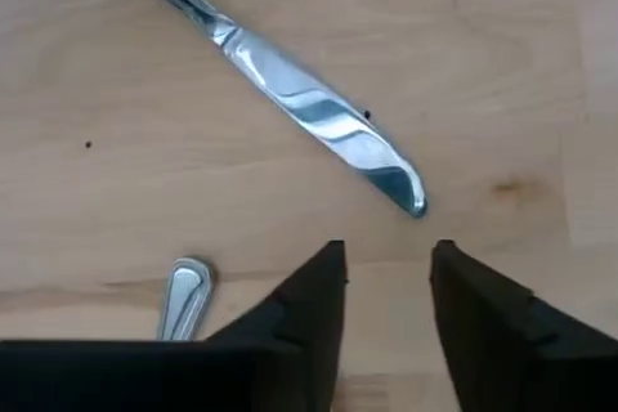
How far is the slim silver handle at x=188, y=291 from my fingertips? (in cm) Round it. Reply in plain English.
The distance separating the slim silver handle at x=188, y=291 from the fingertips is 11 centimetres.
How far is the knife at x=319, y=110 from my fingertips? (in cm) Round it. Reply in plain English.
The distance separating the knife at x=319, y=110 from the fingertips is 8 centimetres.
